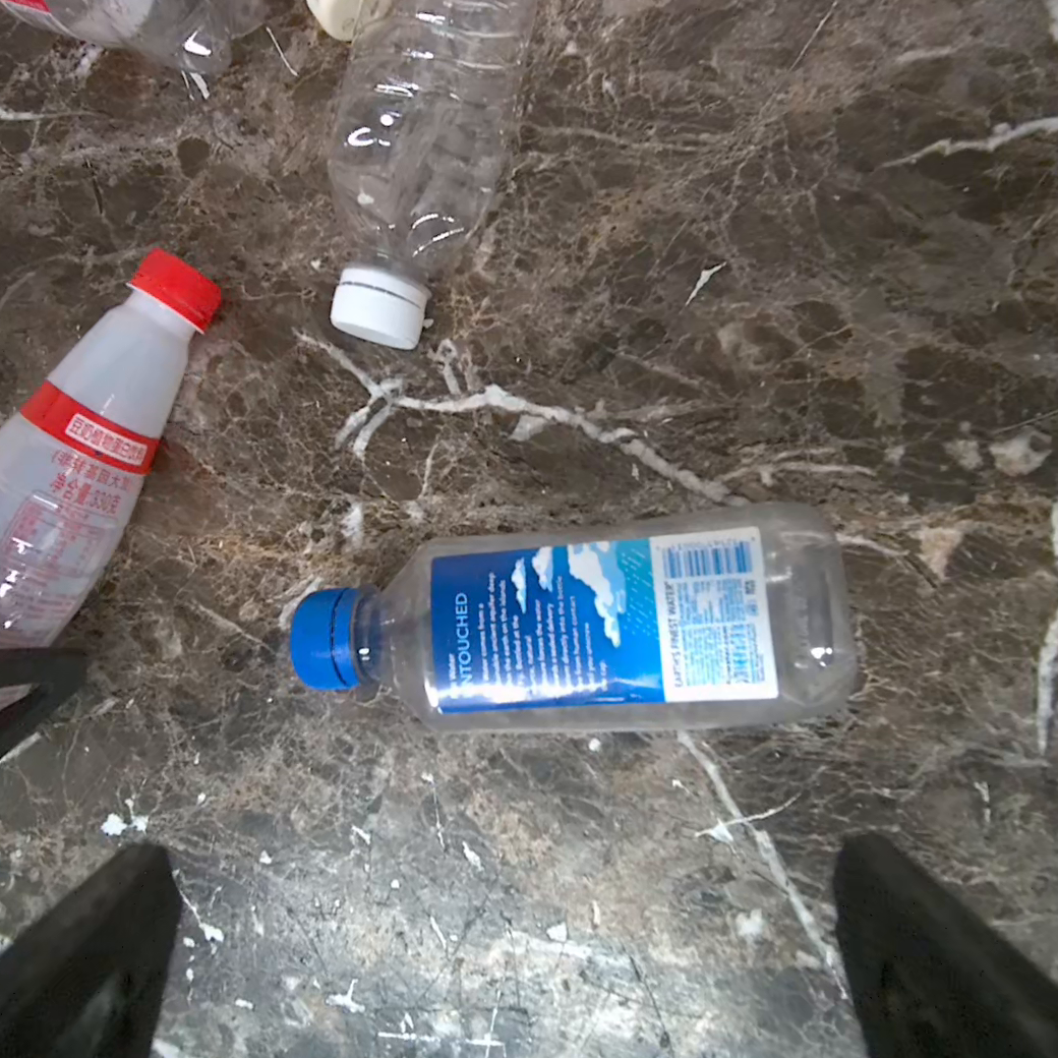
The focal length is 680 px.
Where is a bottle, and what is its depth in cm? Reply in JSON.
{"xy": [671, 622], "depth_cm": 17.6}
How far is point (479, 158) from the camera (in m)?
0.239
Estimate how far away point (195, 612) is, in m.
0.271
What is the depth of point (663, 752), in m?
0.225
